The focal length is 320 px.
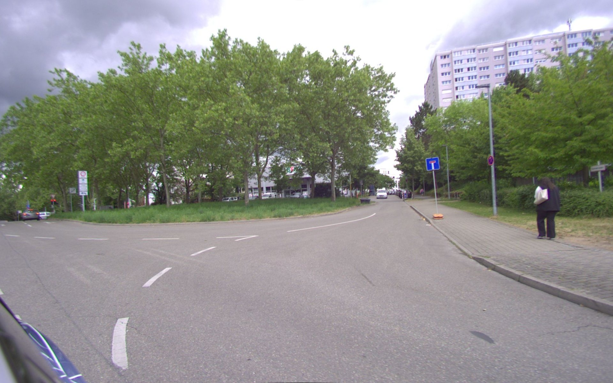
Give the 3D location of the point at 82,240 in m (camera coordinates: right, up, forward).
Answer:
(-8.60, -1.90, 12.49)

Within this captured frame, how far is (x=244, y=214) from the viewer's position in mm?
22031

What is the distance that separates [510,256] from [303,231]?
7.98 metres

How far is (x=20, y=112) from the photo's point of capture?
29.2m

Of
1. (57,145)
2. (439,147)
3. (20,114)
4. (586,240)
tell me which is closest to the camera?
(586,240)

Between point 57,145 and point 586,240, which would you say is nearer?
point 586,240

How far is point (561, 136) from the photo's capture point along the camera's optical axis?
504 inches

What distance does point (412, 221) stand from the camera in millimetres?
17138

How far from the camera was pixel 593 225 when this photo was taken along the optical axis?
9858 millimetres

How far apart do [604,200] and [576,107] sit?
420 centimetres

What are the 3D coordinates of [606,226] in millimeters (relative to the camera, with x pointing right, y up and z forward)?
(9039, -1038, 9438)

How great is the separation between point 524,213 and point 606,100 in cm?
619

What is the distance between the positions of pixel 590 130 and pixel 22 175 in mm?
58307

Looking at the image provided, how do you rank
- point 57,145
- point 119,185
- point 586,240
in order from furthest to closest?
1. point 119,185
2. point 57,145
3. point 586,240

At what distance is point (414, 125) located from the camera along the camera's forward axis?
188 feet

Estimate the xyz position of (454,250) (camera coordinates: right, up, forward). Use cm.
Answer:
(402, -154, 840)

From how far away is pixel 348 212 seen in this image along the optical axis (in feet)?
91.2

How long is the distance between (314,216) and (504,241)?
13841mm

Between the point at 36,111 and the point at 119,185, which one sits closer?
the point at 36,111

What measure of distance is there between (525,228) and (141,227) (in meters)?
18.1

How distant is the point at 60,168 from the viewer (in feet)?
107

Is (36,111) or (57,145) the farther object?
(36,111)

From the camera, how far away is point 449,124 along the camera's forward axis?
46.5 meters
